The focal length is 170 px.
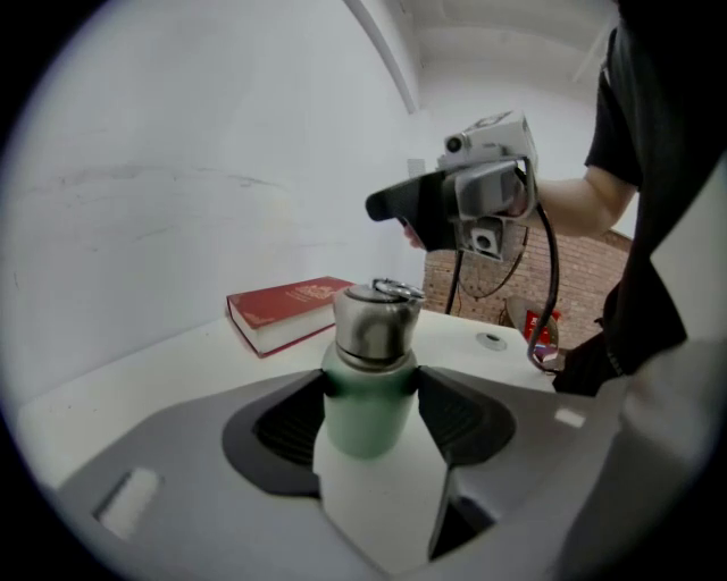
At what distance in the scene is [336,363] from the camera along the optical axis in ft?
0.279

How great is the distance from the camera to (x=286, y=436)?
2.12 inches

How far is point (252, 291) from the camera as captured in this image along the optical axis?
332mm

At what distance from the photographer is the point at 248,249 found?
1.083 feet

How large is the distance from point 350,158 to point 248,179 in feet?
1.496

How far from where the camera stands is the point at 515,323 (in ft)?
2.715

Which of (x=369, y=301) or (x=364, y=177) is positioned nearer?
(x=369, y=301)

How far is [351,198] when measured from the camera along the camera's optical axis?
25.67 inches

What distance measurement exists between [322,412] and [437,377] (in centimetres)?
6.8

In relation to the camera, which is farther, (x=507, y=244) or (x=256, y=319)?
(x=256, y=319)

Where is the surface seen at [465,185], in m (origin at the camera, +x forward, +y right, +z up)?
(0.073, 0.052, 0.054)

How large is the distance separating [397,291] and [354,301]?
2.2 centimetres

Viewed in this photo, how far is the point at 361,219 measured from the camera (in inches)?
29.91

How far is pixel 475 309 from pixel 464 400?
6.206ft

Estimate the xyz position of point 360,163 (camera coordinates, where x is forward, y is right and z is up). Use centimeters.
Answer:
(65.3, -2.0, 55.2)

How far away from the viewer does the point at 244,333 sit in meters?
0.240

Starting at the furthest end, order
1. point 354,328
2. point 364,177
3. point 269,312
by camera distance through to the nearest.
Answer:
point 364,177 > point 269,312 > point 354,328

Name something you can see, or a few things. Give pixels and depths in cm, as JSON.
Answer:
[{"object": "steel lid", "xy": [374, 320], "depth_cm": 7.6}, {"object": "bottle", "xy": [367, 418], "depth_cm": 8.3}]
